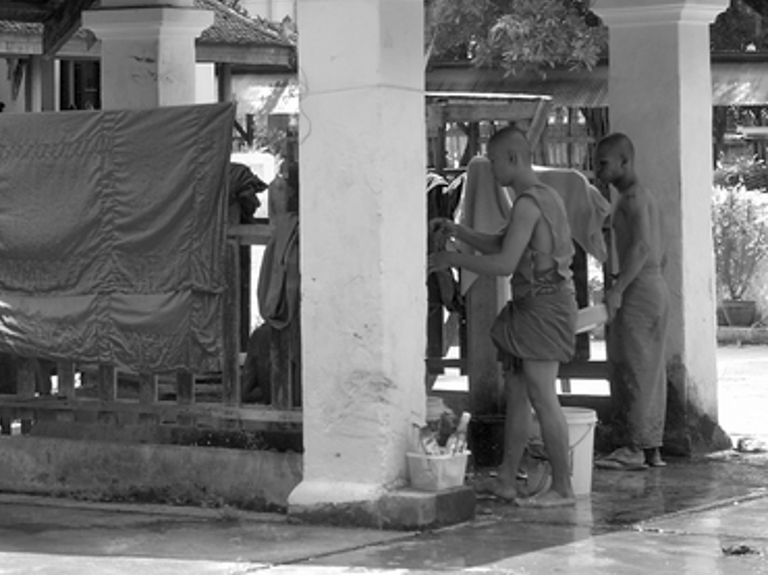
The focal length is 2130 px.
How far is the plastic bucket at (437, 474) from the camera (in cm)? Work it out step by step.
Edges: (406, 471), (466, 472)
Physical size ≈ 28.1 cm
Size in the image = sqrt((466 - 406)^2 + (472 - 471)^2) = 60 px
Distance = focal length * physical size / size in the image = 2130 * 28.1 / 60 = 997.5 cm
